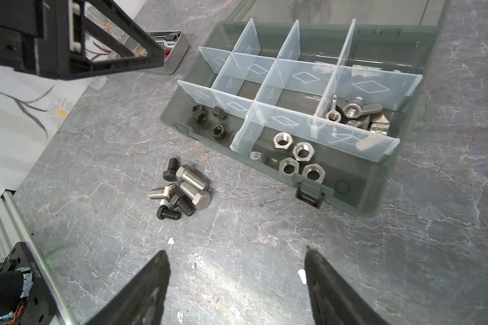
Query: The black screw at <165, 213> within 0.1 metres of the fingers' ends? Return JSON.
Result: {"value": false}
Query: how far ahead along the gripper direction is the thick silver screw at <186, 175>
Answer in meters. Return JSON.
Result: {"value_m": 0.173}
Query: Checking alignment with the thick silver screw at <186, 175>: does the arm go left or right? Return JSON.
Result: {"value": "left"}
